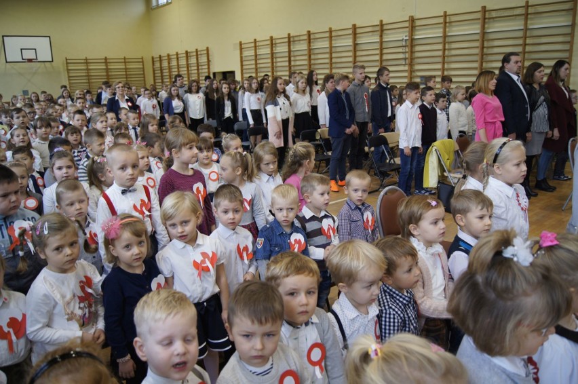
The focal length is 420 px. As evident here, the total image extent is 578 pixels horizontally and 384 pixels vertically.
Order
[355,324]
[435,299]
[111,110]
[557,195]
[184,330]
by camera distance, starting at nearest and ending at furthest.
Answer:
1. [184,330]
2. [355,324]
3. [435,299]
4. [557,195]
5. [111,110]

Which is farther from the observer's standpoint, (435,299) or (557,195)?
(557,195)

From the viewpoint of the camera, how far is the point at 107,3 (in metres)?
17.9

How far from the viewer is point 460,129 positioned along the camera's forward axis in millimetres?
6816

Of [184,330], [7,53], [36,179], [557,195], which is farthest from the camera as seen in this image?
[7,53]

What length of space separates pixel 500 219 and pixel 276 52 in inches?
437

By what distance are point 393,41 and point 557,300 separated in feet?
30.5

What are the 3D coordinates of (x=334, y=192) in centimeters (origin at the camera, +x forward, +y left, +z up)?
(637, -69, -1)

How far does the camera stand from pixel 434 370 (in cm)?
101

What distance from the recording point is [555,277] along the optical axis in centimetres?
130

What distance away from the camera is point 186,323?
57.3 inches

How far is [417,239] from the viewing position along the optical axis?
94.4 inches

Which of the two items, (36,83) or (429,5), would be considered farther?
(36,83)

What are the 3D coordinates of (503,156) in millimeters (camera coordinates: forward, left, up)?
(2850, -1467, 244)

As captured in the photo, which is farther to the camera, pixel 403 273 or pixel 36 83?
pixel 36 83

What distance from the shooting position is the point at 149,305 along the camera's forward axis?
148 centimetres

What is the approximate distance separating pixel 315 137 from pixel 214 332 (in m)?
5.95

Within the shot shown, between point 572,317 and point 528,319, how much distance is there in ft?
1.54

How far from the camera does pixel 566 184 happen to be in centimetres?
630

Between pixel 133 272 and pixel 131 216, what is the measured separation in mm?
297

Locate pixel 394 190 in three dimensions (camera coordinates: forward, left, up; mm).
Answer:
(3041, -771, 12)

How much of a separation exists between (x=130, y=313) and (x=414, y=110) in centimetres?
482

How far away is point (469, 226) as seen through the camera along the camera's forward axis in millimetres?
2412
